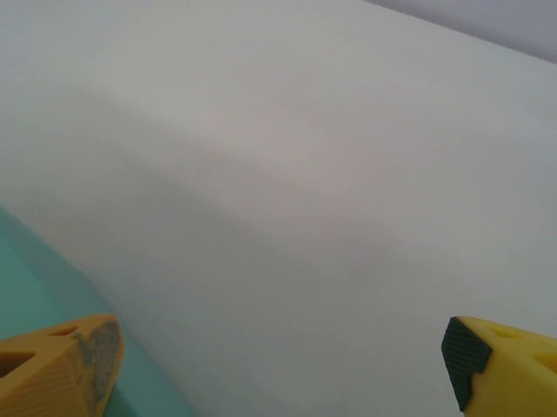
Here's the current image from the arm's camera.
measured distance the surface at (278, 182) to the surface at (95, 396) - 192 millimetres
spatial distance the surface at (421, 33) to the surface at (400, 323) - 298 millimetres
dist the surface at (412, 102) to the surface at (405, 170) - 77 millimetres
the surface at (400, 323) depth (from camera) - 213 millimetres
